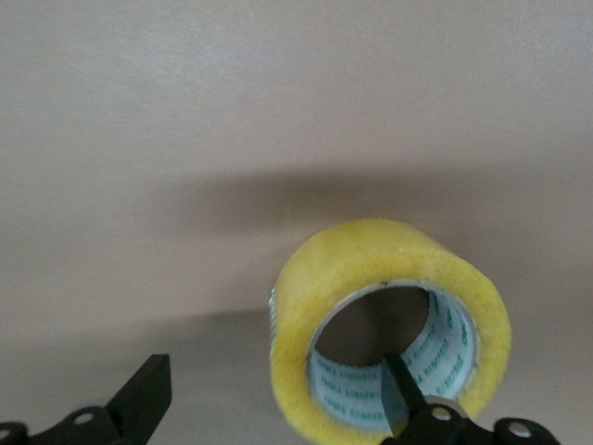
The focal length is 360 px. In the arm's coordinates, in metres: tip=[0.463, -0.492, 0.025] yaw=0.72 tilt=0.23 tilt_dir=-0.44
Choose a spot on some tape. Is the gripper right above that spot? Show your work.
Tape: pixel (372, 268)
Going straight down, the gripper lands at: (276, 362)
Offset right in the image ≈ 0.037 m
Offset up in the image ≈ 0.053 m
Image right, in the arm's axes = (cos(yaw), sin(yaw)) = (cos(0.72), sin(0.72)) = (0.752, 0.659)
Image up, in the arm's axes = (-sin(yaw), cos(yaw)) = (-0.659, 0.752)
Move = offset right × image right + offset up × image up = 0.037 × (0.752, 0.659) + 0.053 × (-0.659, 0.752) = (-0.007, 0.064) m
Target = tip + move = (0.463, -0.492) + (-0.007, 0.064) = (0.456, -0.428) m
Distance to move = √((-0.007)² + 0.064²) = 0.064 m
Lined up (within 0.02 m)? 0.064 ≥ 0.02, so no
